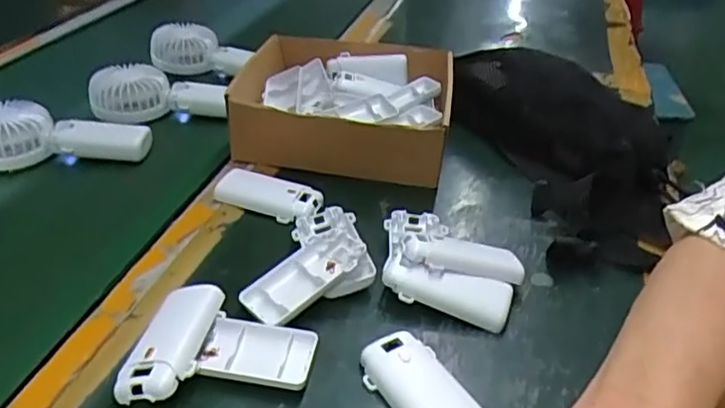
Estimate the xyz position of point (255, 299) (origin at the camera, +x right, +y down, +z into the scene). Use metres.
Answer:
(-0.077, 0.068, 0.440)

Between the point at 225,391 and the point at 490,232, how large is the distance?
0.272 metres

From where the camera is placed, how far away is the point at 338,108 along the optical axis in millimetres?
643

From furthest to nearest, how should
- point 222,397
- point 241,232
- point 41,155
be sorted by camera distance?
point 41,155, point 241,232, point 222,397

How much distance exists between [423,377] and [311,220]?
0.193m

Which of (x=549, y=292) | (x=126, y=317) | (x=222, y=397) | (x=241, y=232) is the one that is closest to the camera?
(x=222, y=397)

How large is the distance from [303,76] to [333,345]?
34.9cm

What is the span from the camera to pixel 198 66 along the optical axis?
0.848 m

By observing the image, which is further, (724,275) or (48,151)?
(48,151)

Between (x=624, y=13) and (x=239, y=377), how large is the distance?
1091mm

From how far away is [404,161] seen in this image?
590mm

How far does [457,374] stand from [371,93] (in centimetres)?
36.7

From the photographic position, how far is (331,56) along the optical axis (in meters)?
0.745

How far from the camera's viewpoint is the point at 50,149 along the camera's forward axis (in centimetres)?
62.7

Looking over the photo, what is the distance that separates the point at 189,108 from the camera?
727 mm

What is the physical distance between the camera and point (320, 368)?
40.2 cm

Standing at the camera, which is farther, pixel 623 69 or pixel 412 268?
pixel 623 69

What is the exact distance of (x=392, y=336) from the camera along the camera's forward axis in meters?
0.411

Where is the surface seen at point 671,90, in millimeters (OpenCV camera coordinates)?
(865, -319, 1714)

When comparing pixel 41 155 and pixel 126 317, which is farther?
pixel 41 155

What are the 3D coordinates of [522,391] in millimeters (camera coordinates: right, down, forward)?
(103, 121, 392)

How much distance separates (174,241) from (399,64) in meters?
0.368

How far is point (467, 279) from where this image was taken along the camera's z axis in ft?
1.490
